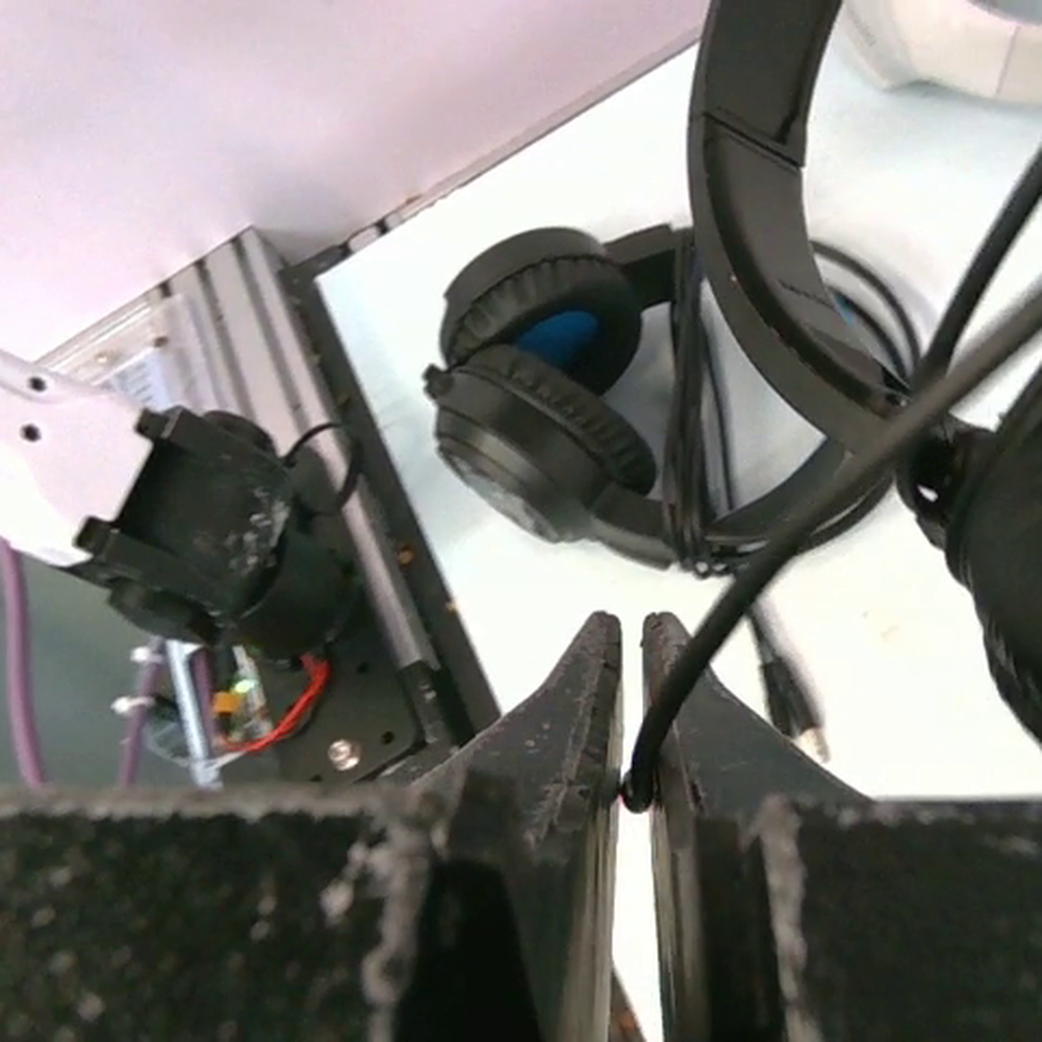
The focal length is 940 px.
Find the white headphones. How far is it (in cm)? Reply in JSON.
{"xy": [954, 44], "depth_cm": 45.8}
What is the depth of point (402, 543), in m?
0.49
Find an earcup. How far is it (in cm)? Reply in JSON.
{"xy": [500, 363], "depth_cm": 39.5}
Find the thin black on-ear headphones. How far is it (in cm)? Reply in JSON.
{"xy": [552, 294], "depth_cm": 41.4}
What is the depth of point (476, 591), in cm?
46.7
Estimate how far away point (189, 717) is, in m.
0.48
